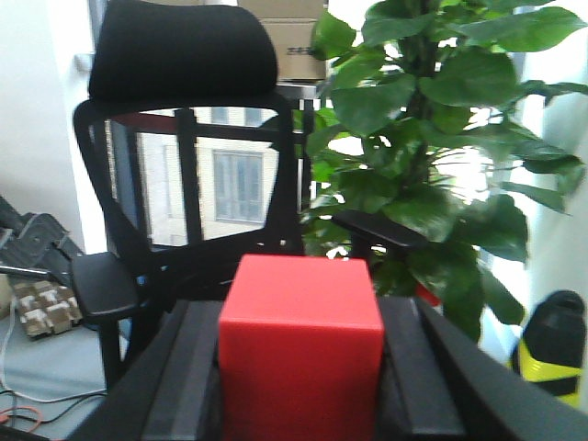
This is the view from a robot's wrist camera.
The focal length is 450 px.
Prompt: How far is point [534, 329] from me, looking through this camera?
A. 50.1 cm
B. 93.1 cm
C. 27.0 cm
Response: B

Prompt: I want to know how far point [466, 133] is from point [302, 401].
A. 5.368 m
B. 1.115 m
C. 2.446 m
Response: B

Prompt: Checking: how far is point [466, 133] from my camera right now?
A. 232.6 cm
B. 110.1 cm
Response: B

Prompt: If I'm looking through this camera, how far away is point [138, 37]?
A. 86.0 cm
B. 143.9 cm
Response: A

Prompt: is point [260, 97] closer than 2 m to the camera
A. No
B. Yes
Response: B

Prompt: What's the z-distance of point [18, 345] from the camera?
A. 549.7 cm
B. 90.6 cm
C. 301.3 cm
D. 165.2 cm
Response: D

